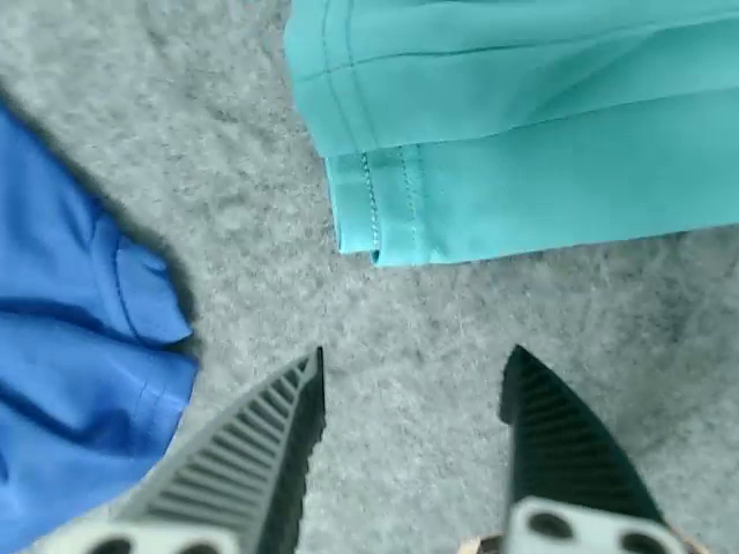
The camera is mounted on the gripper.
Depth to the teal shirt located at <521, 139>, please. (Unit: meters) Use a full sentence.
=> Seen from the camera, the teal shirt located at <521, 139> lies at a depth of 0.171 meters.
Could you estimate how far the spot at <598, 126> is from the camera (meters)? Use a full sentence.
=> Judging by eye, the spot at <598, 126> is 0.170 meters from the camera.
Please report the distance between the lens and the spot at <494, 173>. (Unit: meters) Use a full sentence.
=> The camera sees the spot at <494, 173> at a depth of 0.172 meters.
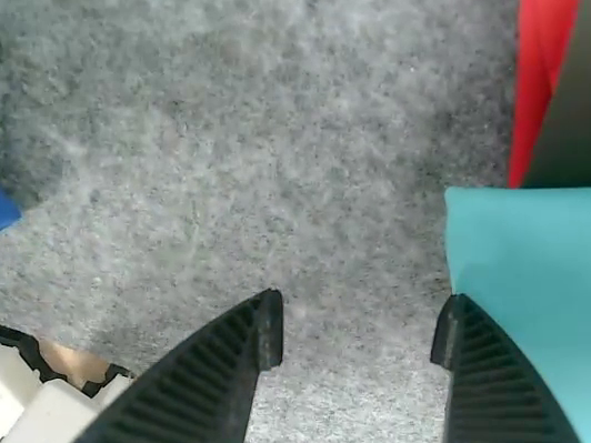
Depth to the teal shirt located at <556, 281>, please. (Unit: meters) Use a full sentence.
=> Seen from the camera, the teal shirt located at <556, 281> lies at a depth of 0.112 meters.
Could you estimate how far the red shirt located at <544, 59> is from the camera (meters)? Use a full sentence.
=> Judging by eye, the red shirt located at <544, 59> is 0.121 meters from the camera.
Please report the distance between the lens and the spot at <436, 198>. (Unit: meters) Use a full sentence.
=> The camera sees the spot at <436, 198> at a depth of 0.157 meters.
